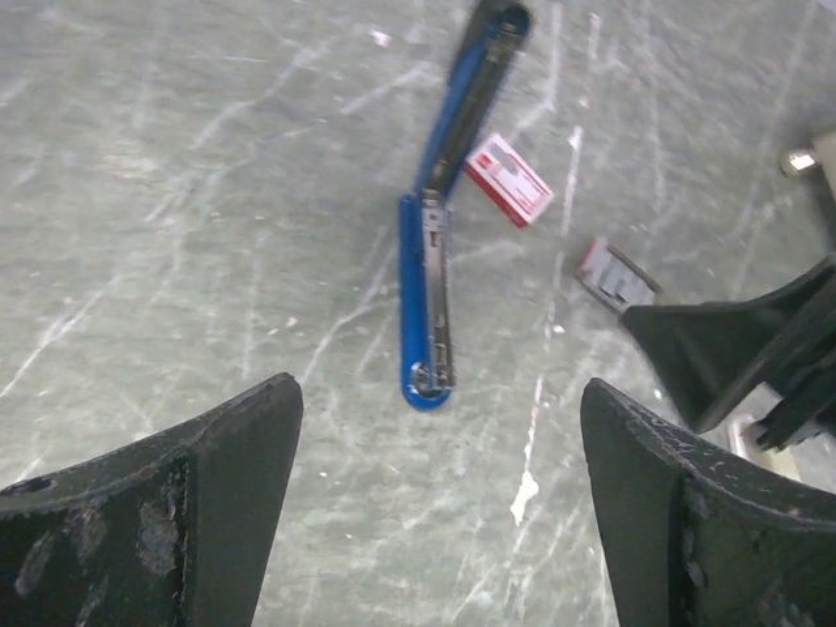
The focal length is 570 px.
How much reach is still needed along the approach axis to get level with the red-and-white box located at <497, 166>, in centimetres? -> 27.8 centimetres
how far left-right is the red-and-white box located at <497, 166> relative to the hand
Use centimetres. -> 3.0 centimetres right
